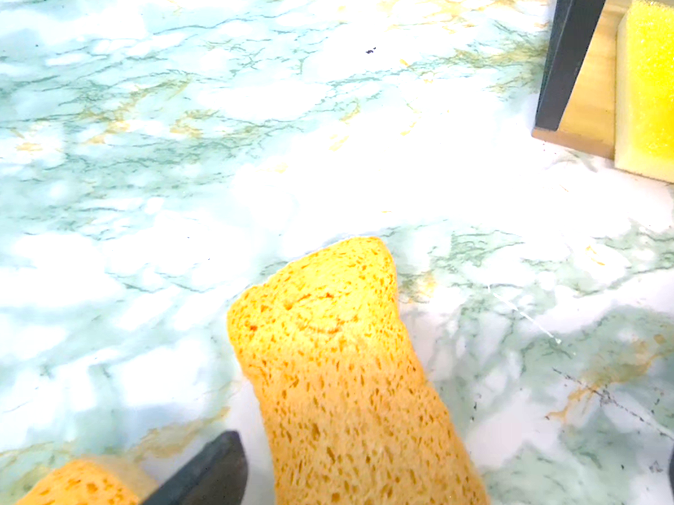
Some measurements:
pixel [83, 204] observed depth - 244 mm
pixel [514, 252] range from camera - 200 mm
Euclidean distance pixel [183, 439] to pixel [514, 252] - 153 mm
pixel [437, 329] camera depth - 191 mm
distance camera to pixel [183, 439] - 191 mm
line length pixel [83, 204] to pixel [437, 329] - 176 mm
